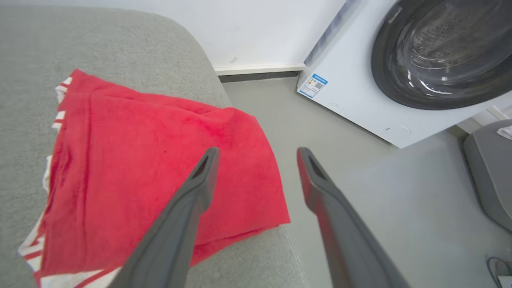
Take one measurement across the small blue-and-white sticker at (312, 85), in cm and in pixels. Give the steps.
True size ≈ 10.6 cm
Edges: (304, 95), (321, 77)
Size in the image = √((321 − 304)² + (95 − 77)²) = 25 px
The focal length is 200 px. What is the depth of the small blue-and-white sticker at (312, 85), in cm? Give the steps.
Distance = focal length × true size / size in the image = 200 × 10.6 / 25 = 84.8 cm
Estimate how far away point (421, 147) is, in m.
0.964
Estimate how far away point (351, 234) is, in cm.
6.2
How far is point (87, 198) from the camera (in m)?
0.132
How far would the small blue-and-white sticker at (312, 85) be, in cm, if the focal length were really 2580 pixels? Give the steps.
Distance = focal length × true size / size in the image = 2580 × 10.6 / 25 = 1093.9 cm
